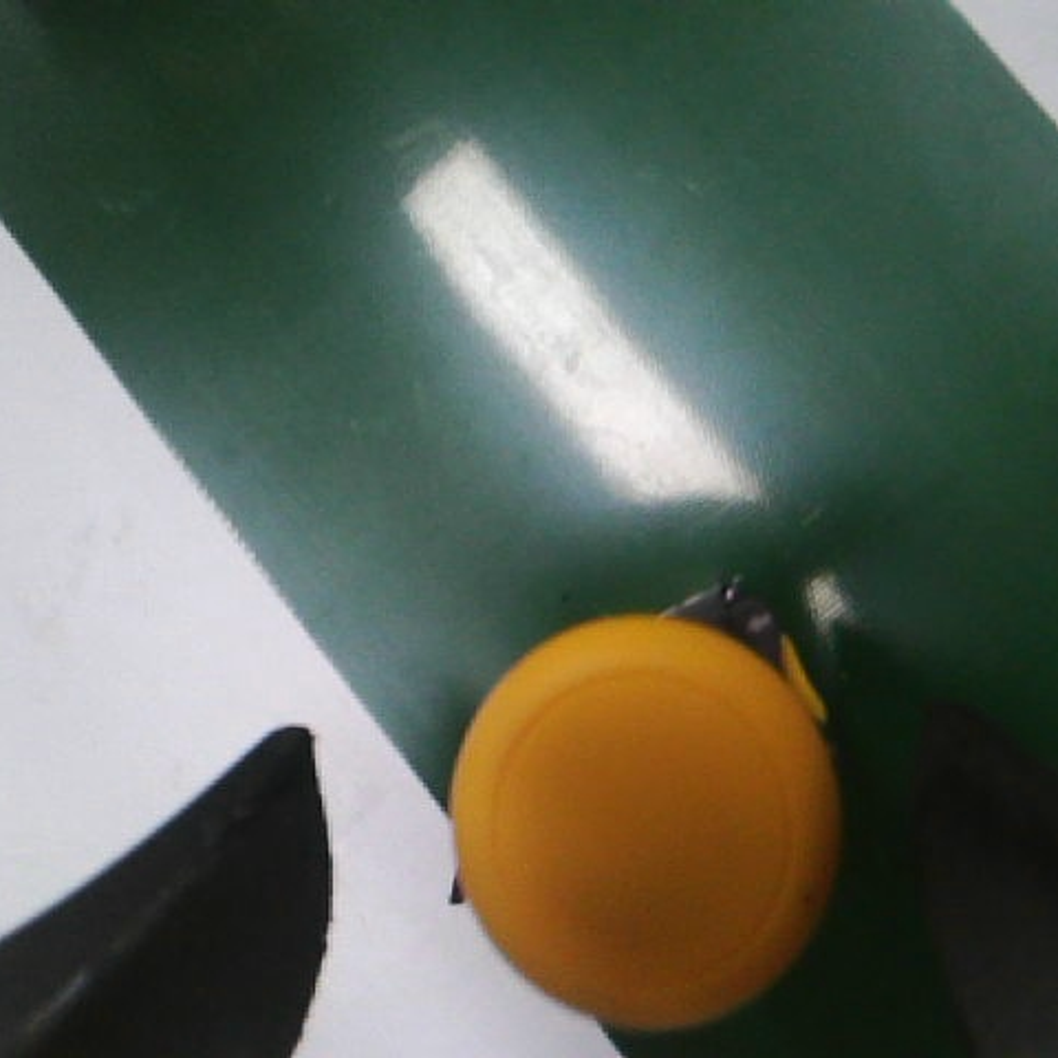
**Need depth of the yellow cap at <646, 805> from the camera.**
about 0.086 m

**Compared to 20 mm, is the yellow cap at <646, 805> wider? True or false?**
true

